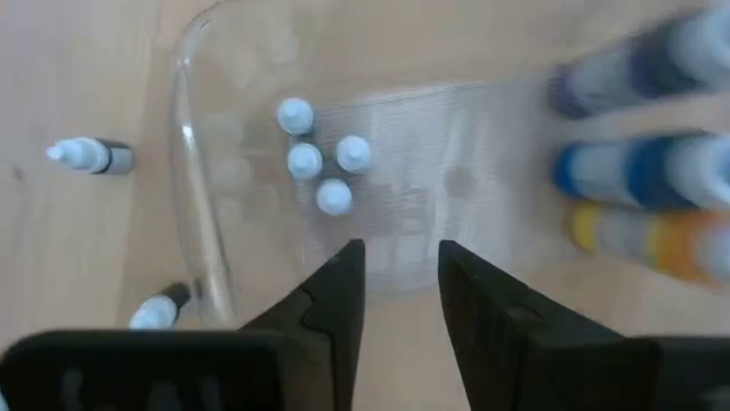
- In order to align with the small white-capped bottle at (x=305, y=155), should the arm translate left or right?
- With respect to the fingers, the small white-capped bottle at (x=305, y=155) is located on the left.
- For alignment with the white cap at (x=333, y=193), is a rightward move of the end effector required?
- No
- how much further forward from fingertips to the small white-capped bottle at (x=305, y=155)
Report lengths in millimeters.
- The along-axis distance from the fingertips to the small white-capped bottle at (x=305, y=155) works out to 79 mm.
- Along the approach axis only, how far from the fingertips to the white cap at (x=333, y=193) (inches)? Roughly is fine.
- Only counting the approach direction, the white cap at (x=333, y=193) is forward of the fingertip plane by 3 in.
